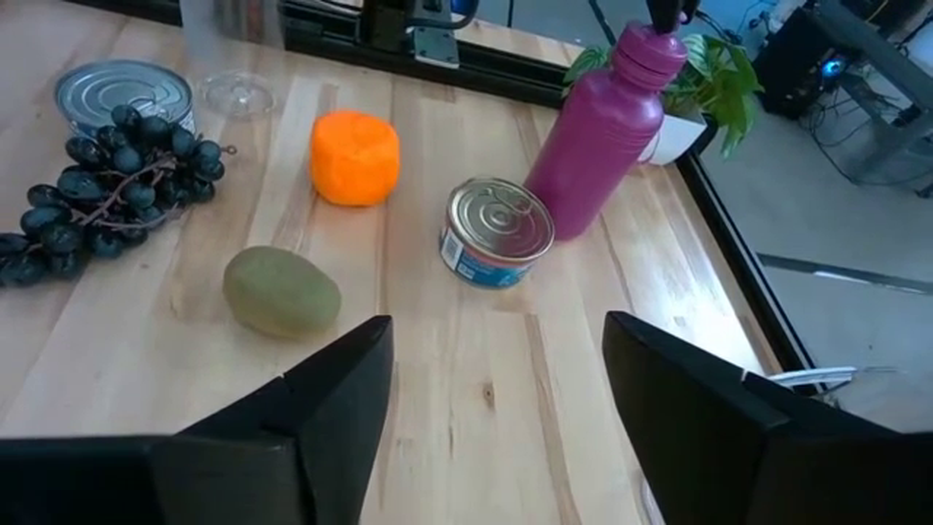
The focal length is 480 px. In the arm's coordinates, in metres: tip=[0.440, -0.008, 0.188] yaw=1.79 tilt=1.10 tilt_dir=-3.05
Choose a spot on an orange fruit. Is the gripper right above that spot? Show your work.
Orange fruit: at (353, 158)
Spot straight below the gripper: below the picture
Offset right in the picture ≈ -0.062 m
Offset up in the picture ≈ 0.226 m
Picture right, in the arm's axes = (cos(yaw), sin(yaw)) = (cos(1.79), sin(1.79)) = (-0.217, 0.976)
Picture up, in the arm's axes = (-sin(yaw), cos(yaw)) = (-0.976, -0.217)
Move = offset right * picture right + offset up * picture up = -0.062 * (-0.217, 0.976) + 0.226 * (-0.976, -0.217) = (-0.207, -0.110) m
Goal = tip + move = (0.440, -0.008) + (-0.207, -0.110) = (0.233, -0.118) m
Length of the move = sqrt((-0.207)^2 + (-0.110)^2) = 0.234 m
Lined up (within 0.02 m)? 0.234 >= 0.02, so no
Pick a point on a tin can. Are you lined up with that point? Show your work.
Tin can: at (496, 231)
Spot straight below the gripper: below the picture
Offset right in the picture ≈ 0.051 m
Offset up in the picture ≈ 0.195 m
Picture right, in the arm's axes = (cos(yaw), sin(yaw)) = (cos(1.79), sin(1.79)) = (-0.217, 0.976)
Picture up, in the arm's axes = (-sin(yaw), cos(yaw)) = (-0.976, -0.217)
Move = offset right * picture right + offset up * picture up = 0.051 * (-0.217, 0.976) + 0.195 * (-0.976, -0.217) = (-0.201, 0.007) m
Goal = tip + move = (0.440, -0.008) + (-0.201, 0.007) = (0.239, -0.001) m
Length of the move = sqrt((-0.201)^2 + 0.007^2) = 0.201 m
Lined up (within 0.02 m)? 0.201 >= 0.02, so no
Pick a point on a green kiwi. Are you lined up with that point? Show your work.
Green kiwi: at (280, 289)
Spot straight below the gripper: below the picture
Offset right in the picture ≈ -0.086 m
Offset up in the picture ≈ 0.112 m
Picture right, in the arm's axes = (cos(yaw), sin(yaw)) = (cos(1.79), sin(1.79)) = (-0.217, 0.976)
Picture up, in the arm's axes = (-sin(yaw), cos(yaw)) = (-0.976, -0.217)
Move = offset right * picture right + offset up * picture up = -0.086 * (-0.217, 0.976) + 0.112 * (-0.976, -0.217) = (-0.091, -0.108) m
Goal = tip + move = (0.440, -0.008) + (-0.091, -0.108) = (0.349, -0.116) m
Length of the move = sqrt((-0.091)^2 + (-0.108)^2) = 0.141 m
Lined up (within 0.02 m)? 0.141 >= 0.02, so no
